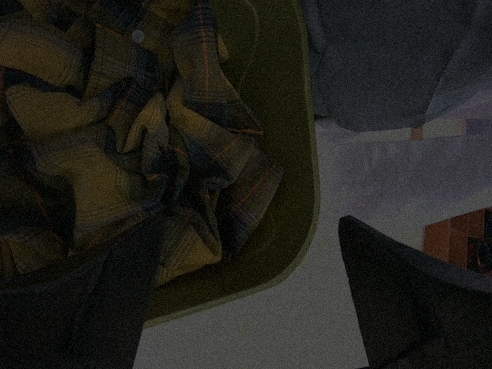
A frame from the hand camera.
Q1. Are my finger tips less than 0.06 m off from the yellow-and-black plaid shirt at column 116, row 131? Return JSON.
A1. {"answer": false}

